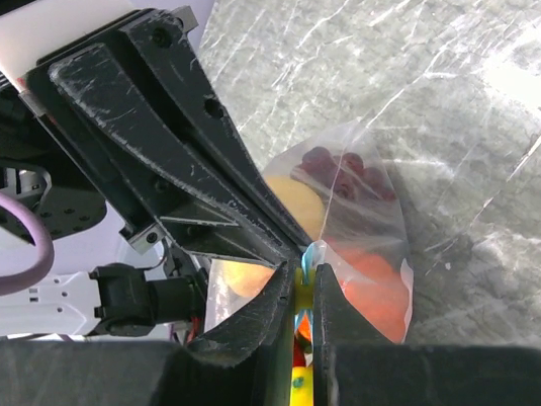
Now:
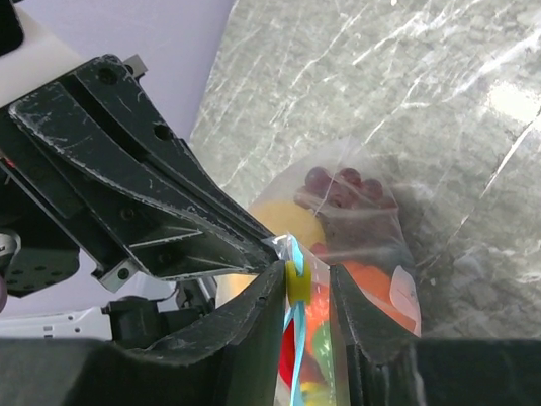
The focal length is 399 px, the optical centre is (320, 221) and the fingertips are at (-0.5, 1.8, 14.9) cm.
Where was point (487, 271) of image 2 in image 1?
[509, 259]
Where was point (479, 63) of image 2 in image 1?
[517, 32]
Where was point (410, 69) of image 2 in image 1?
[436, 34]
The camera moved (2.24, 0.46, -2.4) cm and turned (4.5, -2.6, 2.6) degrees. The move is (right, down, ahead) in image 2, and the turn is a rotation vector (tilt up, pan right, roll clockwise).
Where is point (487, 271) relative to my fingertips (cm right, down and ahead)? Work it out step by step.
Same point in image 1: (509, 259)
Lens distortion: small
Corrected for the turn = (509, 259) rotated by (-4.5, 2.6, -2.6) degrees = (536, 283)
Shift in x = 536 - 487 = 49 px
Pixels from centre = 536 - 320 = 216 px
Depth = (focal length * move right - pixels from centre * move ahead) / shift = (399 * 2.24 - 216 * (-2.4)) / 49 = (893.76 - (-518.4)) / 49 = 1412.16 / 49 = 28.8 cm
Right of the camera = (x - centre x) * depth / focal length = (487 - 320) * 28.8 / 399 = 12.1 cm
Down from the camera = (y - centre y) * depth / focal length = (271 - 221) * 28.8 / 399 = 3.6 cm
Offset = (right, down, depth) - fingertips = (12.1, 3.6, 28.8) - (-0.5, 1.8, 14.9) = (12.6, 1.8, 13.9) cm
If I closed now, would that point be between the fingertips? no
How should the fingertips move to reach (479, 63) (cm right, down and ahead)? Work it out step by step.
Same point in image 1: (517, 32)
Lens distortion: small
Corrected for the turn = (517, 32) rotated by (-4.5, 2.6, -2.6) degrees = (525, 56)
Shift in x = 525 - 479 = 46 px
Pixels from centre = 525 - 320 = 205 px
Depth = (focal length * move right - pixels from centre * move ahead) / shift = (399 * 2.24 - 205 * (-2.4)) / 46 = (893.76 - (-492)) / 46 = 1385.76 / 46 = 30.1 cm
Right of the camera ~ 12.2 cm
Down from the camera ~ -12.1 cm
Offset = (right, down, depth) - fingertips = (12.2, -12.1, 30.1) - (-0.5, 1.8, 14.9) = (12.7, -13.9, 15.2) cm
If I closed now, would that point be between the fingertips? no
